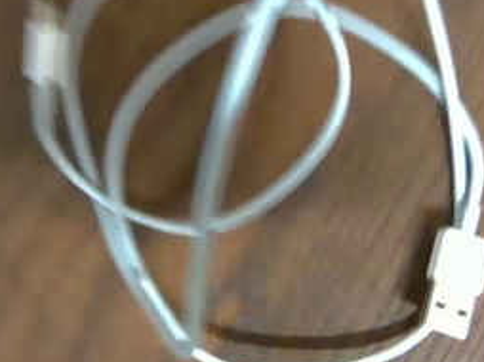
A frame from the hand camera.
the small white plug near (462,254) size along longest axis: 1 inch
